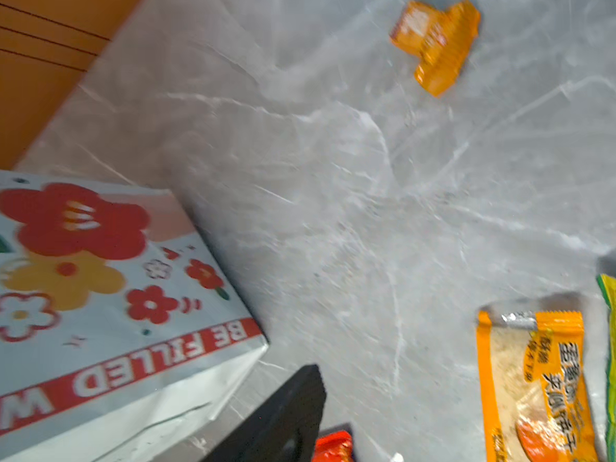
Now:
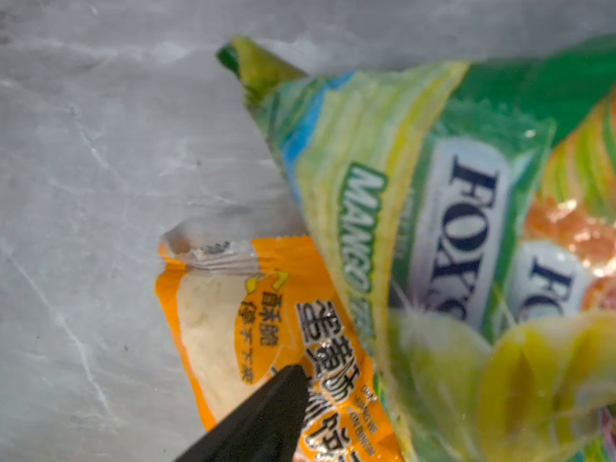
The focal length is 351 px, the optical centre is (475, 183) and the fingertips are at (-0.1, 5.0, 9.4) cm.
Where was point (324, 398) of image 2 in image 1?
[562, 397]
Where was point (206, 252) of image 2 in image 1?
[508, 317]
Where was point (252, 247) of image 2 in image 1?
[533, 316]
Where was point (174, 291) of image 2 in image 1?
[487, 333]
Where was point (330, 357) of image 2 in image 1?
[571, 372]
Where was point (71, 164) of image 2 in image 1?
[447, 254]
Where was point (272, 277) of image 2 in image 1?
[543, 330]
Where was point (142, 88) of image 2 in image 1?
[496, 235]
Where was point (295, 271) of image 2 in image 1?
[555, 330]
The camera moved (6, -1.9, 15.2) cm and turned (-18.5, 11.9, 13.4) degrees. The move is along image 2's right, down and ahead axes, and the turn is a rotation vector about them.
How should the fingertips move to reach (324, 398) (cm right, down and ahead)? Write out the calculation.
Same point in image 1: (562, 397)
Lens distortion: small
With the camera's turn undone = (562, 397) rotated by (18.5, -11.9, -13.4) degrees = (510, 246)
Disparity in x = 510 - 324 = 186 px
Pixels from centre = 510 - 475 = 35 px
Depth = (focal length * move right - pixels from centre * move ahead) / disparity = (351 * 6 - 35 * 15.2) / 186 = (2106 - 532) / 186 = 1574 / 186 = 8.5 cm
Right of the camera: about -3.7 cm
Down from the camera: about 4.9 cm
From the fingertips = (right, down, depth) - fingertips = (-3.7, 4.9, 8.5) - (-0.1, 5.0, 9.4) = (-3.6, -0.1, -0.9) cm
Between the fingers? maybe
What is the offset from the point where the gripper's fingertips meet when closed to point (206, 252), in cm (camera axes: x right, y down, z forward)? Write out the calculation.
Same point in image 1: (508, 317)
Lens distortion: small
With the camera's turn undone = (508, 317) rotated by (18.5, -11.9, -13.4) degrees = (451, 196)
Disparity in x = 451 - 206 = 245 px
Pixels from centre = 451 - 475 = -24 px
Depth = (focal length * move right - pixels from centre * move ahead) / disparity = (351 * 6 - (-24) * 15.2) / 245 = (2106 - (-364.8)) / 245 = 2470.8 / 245 = 10.1 cm
Right of the camera = (x - centre x) * depth / focal length = (206 - 475) * 10.1 / 351 = -7.7 cm
Down from the camera = (y - centre y) * depth / focal length = (252 - 183) * 10.1 / 351 = 2.0 cm
From the fingertips = (right, down, depth) - fingertips = (-7.7, 2.0, 10.1) - (-0.1, 5.0, 9.4) = (-7.6, -3.0, 0.7) cm
Between the fingers? no
